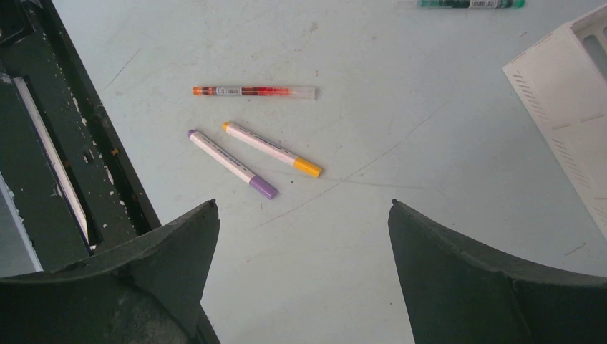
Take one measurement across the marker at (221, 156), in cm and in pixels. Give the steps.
Actual size: about 12.3 cm
Opposite edges: (188, 131), (274, 195)
Apparent size = sqrt((274 - 188)^2 + (195 - 131)^2) = 107 px
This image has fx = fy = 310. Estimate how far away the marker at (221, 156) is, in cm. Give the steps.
Depth = focal length * actual size / apparent size = 310 * 12.3 / 107 = 35.6 cm
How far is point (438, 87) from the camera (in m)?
0.346
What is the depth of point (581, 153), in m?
0.297
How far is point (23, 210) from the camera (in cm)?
36.4
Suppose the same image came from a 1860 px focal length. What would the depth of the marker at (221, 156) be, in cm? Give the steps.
Depth = focal length * actual size / apparent size = 1860 * 12.3 / 107 = 213.8 cm
